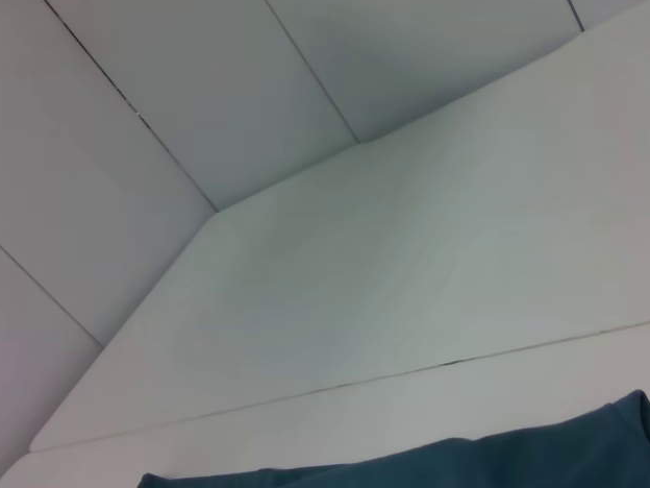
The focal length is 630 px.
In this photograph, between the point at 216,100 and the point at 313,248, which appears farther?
the point at 216,100

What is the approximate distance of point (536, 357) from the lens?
0.447 meters

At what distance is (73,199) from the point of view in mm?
1118

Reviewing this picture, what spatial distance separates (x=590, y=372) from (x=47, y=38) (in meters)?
1.091

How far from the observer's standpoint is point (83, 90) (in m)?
1.179

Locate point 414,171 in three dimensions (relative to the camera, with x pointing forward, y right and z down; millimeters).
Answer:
(864, 122, -99)

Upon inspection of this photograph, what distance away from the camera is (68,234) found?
1.095 m

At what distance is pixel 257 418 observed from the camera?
0.607m

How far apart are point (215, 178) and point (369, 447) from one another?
35.35 inches

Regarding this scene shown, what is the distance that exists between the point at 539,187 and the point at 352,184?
1.249 ft

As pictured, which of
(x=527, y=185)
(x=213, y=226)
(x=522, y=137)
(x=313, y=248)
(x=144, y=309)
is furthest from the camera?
(x=213, y=226)

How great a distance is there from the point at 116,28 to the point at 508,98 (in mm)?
711

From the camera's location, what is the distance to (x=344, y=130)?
1111 millimetres

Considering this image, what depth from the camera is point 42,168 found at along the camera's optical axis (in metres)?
1.085

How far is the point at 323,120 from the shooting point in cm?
111.2

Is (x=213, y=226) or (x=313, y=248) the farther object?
(x=213, y=226)

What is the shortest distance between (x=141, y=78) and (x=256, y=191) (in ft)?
0.980

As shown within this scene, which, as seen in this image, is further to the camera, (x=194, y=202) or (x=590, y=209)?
(x=194, y=202)

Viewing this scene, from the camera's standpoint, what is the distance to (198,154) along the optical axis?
49.81 inches

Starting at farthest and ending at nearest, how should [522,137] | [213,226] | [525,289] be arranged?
[213,226]
[522,137]
[525,289]

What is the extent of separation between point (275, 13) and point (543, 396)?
0.801 metres

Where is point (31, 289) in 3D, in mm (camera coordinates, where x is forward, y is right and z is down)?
(1027, -470, 73)

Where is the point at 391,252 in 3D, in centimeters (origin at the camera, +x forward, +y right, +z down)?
(71.3, 7.5, 1.0)
